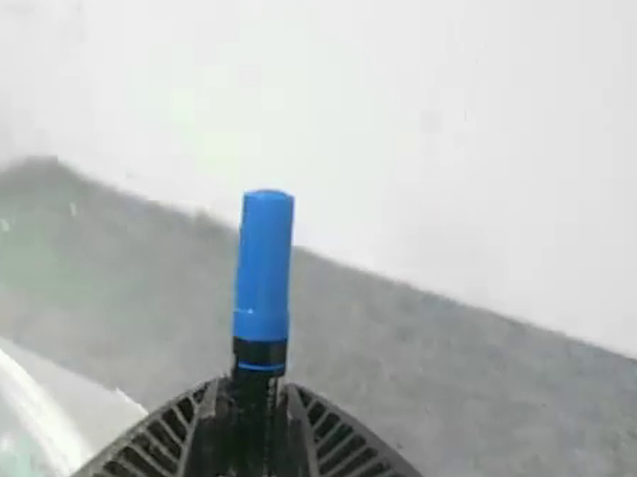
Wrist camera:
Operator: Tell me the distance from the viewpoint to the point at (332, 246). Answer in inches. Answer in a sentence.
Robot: In camera coordinates, the point at (332, 246) has a depth of 24.3 inches.
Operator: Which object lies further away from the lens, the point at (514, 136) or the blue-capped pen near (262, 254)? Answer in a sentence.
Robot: Looking at the point at (514, 136) and the blue-capped pen near (262, 254), the one further back is the point at (514, 136).
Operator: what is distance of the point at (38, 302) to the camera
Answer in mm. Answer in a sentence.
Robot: The distance between the lens and the point at (38, 302) is 561 millimetres.
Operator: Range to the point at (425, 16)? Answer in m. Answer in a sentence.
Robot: The point at (425, 16) lies at roughly 0.472 metres from the camera.
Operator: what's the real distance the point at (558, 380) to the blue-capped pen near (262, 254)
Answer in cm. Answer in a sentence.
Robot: Measured point to point, the point at (558, 380) and the blue-capped pen near (262, 254) are 41.6 centimetres apart.
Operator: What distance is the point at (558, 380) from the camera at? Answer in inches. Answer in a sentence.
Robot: The camera sees the point at (558, 380) at a depth of 18.8 inches.
